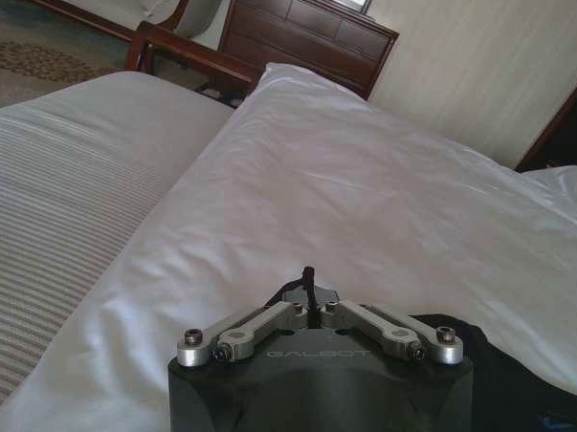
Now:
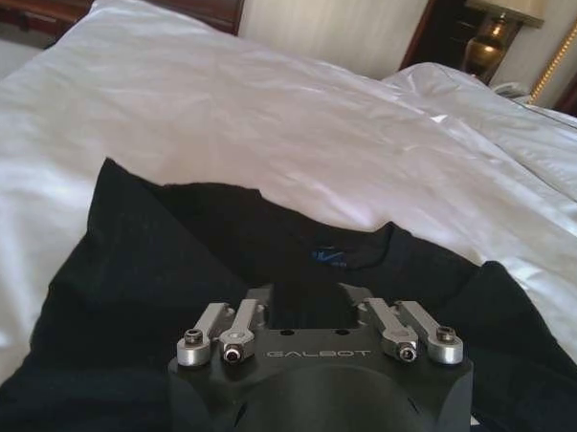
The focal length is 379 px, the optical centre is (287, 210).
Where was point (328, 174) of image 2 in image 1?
[523, 307]
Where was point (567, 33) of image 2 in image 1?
out of view
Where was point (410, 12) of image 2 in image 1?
[549, 100]
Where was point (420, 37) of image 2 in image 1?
[557, 126]
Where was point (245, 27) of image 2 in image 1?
[376, 91]
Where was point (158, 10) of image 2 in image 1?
[323, 81]
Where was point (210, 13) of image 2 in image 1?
[346, 76]
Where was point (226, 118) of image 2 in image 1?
[413, 221]
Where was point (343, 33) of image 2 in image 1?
[472, 111]
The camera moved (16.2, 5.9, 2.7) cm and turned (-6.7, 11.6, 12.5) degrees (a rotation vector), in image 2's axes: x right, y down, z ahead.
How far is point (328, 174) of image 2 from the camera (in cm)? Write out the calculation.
Same point in image 1: (523, 307)
Lens distortion: small
With the camera's turn undone = (523, 307) rotated by (6.7, -11.6, -12.5) degrees = (434, 215)
Shift in x = 434 − 328 = 106 px
Pixels from centre = 434 − 287 = 147 px
Depth = (focal length × move right − pixels from centre × move ahead) / shift = (379 × 16.2 − 147 × 2.7) / 106 = (6139.8 − 396.9) / 106 = 5742.9 / 106 = 54.2 cm
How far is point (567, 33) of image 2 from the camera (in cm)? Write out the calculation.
Same point in image 1: out of view, so can't triangulate
Estimated depth ≈ 197.9 cm
